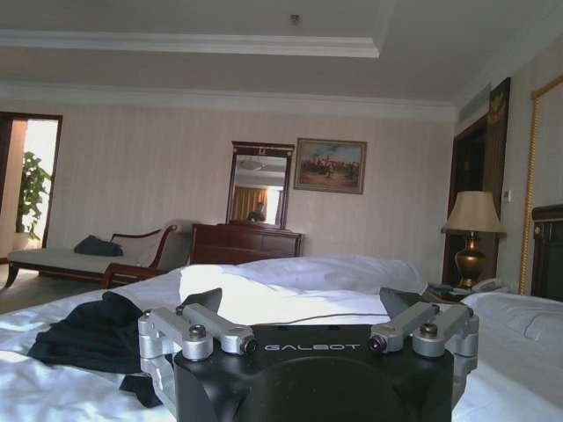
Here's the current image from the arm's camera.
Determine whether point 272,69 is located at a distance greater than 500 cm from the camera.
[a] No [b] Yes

[a]

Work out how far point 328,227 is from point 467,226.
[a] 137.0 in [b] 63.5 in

[b]

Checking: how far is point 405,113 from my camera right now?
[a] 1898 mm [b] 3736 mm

[b]

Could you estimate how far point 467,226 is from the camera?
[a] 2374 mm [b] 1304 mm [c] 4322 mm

[a]

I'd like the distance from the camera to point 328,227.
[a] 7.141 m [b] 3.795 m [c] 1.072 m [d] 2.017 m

[b]

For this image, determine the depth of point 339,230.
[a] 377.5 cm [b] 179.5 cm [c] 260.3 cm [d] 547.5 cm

[a]

